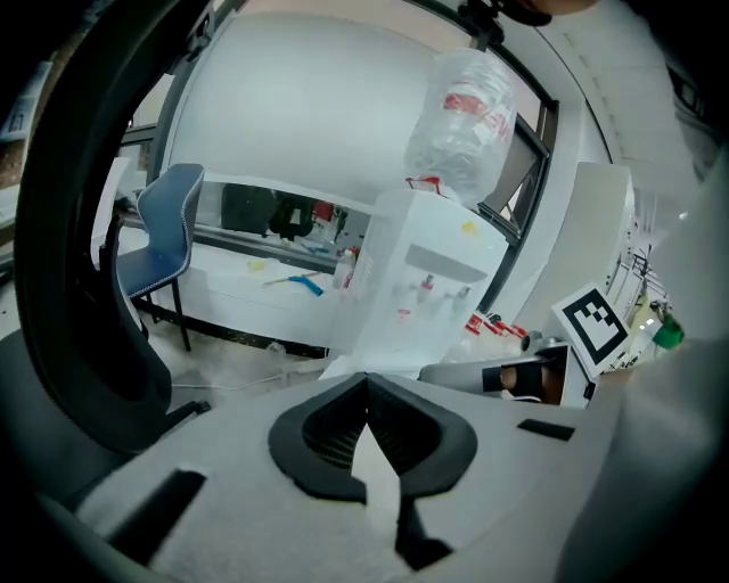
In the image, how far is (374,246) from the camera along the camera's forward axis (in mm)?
439

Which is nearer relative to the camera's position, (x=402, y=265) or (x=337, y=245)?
(x=402, y=265)

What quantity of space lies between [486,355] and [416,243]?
85.1cm

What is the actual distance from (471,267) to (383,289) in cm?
21.5

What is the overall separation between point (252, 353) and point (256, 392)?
22.6 centimetres

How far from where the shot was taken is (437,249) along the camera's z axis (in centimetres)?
32.6

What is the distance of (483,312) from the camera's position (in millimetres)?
1368

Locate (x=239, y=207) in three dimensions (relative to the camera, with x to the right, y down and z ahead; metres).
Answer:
(-0.929, -0.606, 1.045)

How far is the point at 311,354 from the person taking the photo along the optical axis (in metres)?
0.882

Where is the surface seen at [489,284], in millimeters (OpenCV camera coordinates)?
(333, -13, 402)

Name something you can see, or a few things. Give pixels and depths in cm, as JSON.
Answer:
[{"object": "dispenser", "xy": [422, 286], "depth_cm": 34.9}]

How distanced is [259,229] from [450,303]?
1.354 m

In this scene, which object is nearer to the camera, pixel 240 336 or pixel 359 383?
pixel 359 383

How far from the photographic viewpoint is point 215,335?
735mm

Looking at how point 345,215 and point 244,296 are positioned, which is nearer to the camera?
point 244,296

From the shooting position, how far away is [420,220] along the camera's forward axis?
29.4cm

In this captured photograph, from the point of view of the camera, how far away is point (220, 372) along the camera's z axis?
601 mm

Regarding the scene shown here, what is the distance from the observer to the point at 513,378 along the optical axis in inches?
3.89
